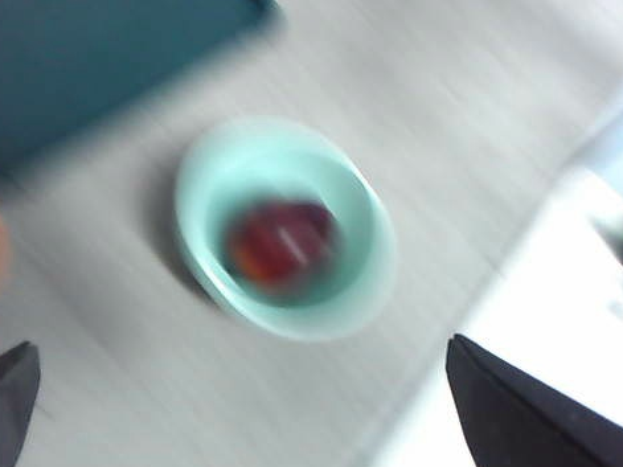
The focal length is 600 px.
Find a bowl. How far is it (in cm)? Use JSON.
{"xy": [353, 289], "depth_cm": 34.6}
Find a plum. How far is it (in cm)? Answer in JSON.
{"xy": [278, 245], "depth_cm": 33.0}
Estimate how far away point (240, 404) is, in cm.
33.9
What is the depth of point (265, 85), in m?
0.437
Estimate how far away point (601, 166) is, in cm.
52.9
